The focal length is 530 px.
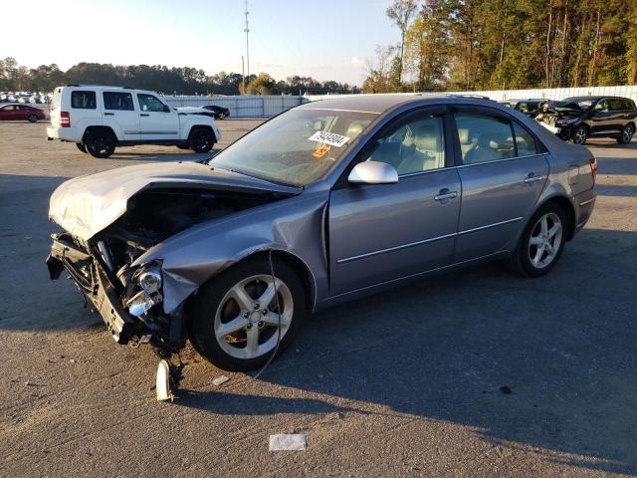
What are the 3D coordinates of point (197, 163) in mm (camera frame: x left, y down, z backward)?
(1022, -635, -4453)

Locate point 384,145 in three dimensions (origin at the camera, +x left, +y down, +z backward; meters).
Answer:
(-0.48, -0.68, -3.83)

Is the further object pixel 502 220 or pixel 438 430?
pixel 502 220

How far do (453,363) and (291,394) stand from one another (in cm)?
111

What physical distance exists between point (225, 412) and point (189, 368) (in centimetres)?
54

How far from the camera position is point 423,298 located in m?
4.54

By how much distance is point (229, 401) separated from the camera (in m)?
3.01

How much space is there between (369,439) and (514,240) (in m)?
2.70

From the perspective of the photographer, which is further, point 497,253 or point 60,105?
point 60,105

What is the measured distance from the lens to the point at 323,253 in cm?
347

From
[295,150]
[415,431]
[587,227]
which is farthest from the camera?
[587,227]

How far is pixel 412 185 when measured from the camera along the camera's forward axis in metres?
3.88

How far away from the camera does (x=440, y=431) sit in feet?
9.07

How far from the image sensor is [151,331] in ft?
9.45

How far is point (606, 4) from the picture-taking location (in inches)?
1569

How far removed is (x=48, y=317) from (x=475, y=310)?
3386mm

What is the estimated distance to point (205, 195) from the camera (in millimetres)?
3385

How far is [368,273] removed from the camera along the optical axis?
147 inches

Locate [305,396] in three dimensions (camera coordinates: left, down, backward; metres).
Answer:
(0.08, 0.92, -3.07)

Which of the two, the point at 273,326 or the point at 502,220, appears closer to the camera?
the point at 273,326

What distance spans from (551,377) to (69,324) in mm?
3411

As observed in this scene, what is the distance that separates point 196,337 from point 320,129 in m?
1.92

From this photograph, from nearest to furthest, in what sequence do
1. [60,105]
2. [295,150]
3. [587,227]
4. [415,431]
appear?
[415,431], [295,150], [587,227], [60,105]
